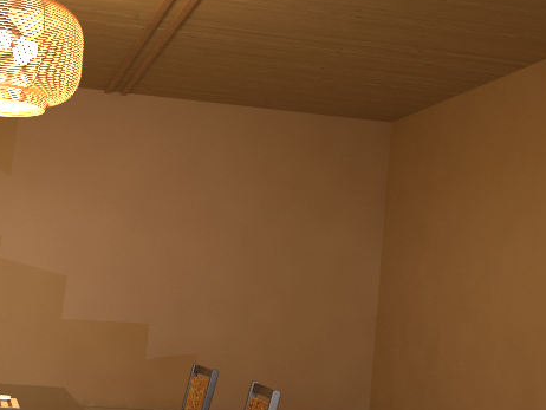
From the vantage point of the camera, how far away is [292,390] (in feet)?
28.1

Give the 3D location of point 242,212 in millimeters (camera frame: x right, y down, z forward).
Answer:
(-246, 59, 8558)

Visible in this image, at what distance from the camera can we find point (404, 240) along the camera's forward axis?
842 centimetres

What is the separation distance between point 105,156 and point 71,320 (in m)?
1.33

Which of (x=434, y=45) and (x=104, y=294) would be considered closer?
(x=434, y=45)

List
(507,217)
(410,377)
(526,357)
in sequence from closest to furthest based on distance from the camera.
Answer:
(526,357), (507,217), (410,377)

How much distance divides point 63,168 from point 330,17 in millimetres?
3006

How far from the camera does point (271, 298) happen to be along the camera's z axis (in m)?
8.57

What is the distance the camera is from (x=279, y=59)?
7042 mm

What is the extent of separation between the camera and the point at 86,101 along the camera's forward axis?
8.28 meters

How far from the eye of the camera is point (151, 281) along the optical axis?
8.31 metres

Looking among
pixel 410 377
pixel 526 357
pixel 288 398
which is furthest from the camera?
pixel 288 398

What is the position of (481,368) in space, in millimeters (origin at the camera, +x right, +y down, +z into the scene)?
(1363, 1072, 6967)

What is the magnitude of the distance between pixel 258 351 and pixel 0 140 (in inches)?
105

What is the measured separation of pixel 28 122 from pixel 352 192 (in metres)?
2.70

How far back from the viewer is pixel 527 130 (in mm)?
6788

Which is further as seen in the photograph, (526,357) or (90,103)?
(90,103)

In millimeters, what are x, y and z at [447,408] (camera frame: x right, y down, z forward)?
(1215, 1419, 7365)

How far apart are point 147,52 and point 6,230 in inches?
77.9

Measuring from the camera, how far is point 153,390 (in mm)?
8237

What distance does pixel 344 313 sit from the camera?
8731mm

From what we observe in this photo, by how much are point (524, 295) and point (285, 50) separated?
2.12 m

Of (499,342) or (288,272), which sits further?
(288,272)
